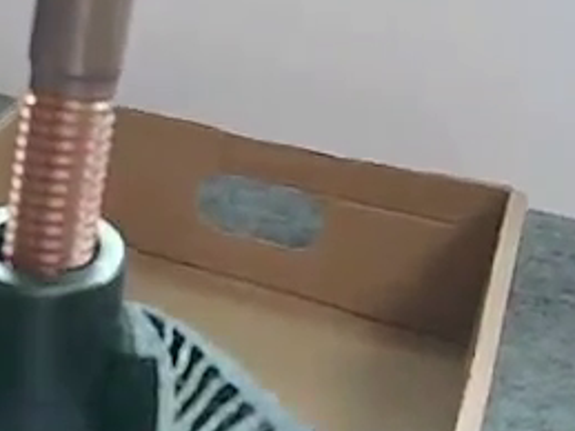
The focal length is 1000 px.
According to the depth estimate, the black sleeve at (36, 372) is 10.9 centimetres from the camera.
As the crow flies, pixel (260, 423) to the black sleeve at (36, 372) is 2.6 centimetres.
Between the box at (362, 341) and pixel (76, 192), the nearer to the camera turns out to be pixel (76, 192).
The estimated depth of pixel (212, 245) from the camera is 39.9 centimetres.
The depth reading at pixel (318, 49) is 46.0 centimetres.
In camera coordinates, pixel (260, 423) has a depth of 10.3 centimetres.
